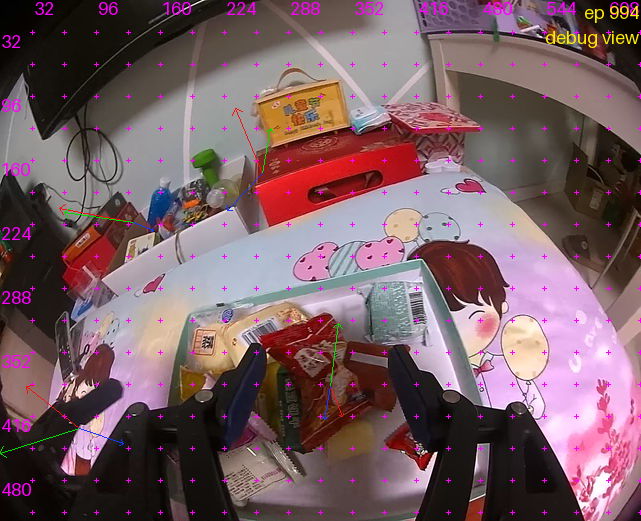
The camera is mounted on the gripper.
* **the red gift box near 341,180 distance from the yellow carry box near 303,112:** 21.9 centimetres
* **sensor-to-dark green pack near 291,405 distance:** 16.9 centimetres
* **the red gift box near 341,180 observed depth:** 44.6 centimetres
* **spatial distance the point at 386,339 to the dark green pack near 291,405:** 9.9 centimetres
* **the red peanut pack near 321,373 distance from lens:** 14.0 centimetres
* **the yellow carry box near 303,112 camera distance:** 47.5 centimetres
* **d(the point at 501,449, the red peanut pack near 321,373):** 10.8 centimetres
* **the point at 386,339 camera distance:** 20.9 centimetres
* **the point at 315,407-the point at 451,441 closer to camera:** The point at 451,441
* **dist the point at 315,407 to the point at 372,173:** 43.6 centimetres
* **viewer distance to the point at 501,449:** 4.9 centimetres
